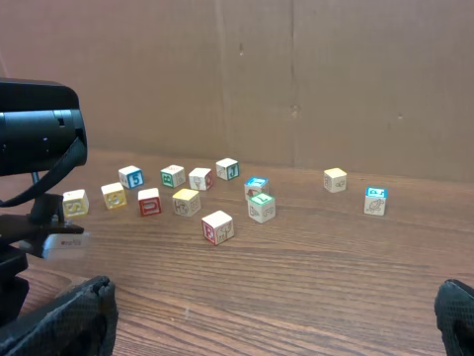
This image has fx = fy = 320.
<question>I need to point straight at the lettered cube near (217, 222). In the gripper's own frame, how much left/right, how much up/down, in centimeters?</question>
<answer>It's 9 cm to the left and 16 cm down.</answer>
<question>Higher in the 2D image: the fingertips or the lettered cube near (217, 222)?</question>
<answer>The lettered cube near (217, 222) is higher in the 2D image.</answer>
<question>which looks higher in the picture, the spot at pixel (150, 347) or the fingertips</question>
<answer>The fingertips are higher in the picture.</answer>
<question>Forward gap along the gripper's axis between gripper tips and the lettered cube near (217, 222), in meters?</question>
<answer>About 0.29 m, forward only.</answer>
